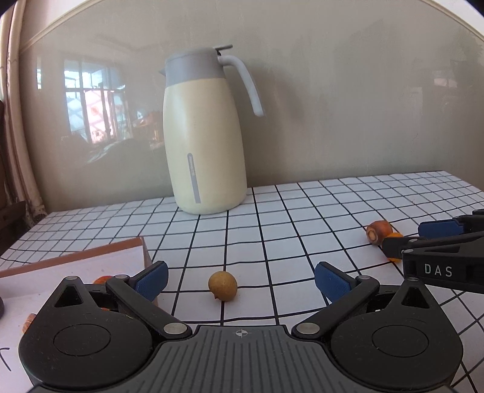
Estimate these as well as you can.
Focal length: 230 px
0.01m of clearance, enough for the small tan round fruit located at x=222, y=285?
No.
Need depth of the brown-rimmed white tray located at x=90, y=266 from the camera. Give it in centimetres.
21.5cm.
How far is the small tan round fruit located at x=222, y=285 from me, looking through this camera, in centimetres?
19.4cm.
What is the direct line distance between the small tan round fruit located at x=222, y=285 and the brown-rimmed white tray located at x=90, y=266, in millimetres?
161mm.
